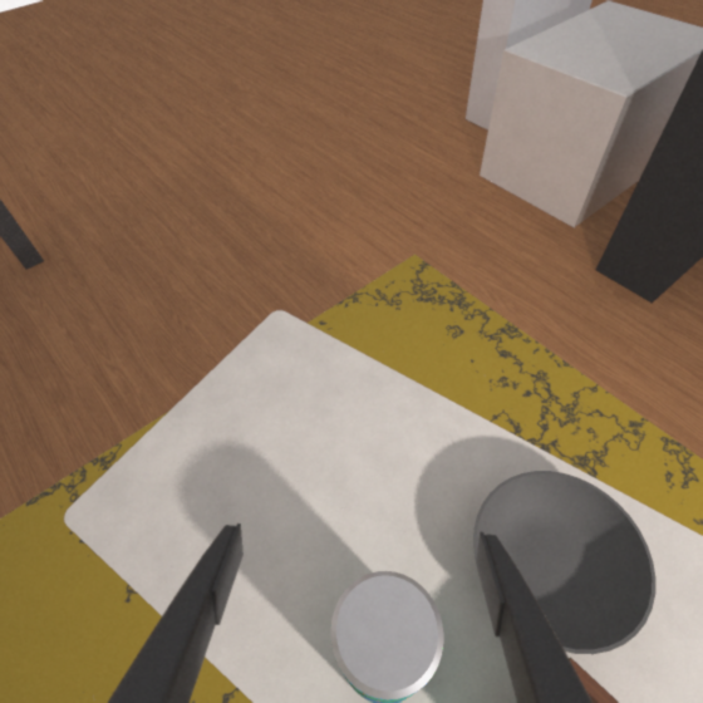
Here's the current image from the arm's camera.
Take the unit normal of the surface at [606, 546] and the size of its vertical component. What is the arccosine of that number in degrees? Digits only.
39
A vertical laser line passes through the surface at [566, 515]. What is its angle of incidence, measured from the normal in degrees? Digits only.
34
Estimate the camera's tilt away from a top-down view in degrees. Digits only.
37
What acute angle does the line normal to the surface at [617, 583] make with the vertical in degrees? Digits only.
40
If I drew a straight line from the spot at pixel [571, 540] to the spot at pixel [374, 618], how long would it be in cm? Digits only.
22.5
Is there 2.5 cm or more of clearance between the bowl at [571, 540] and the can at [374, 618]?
Yes
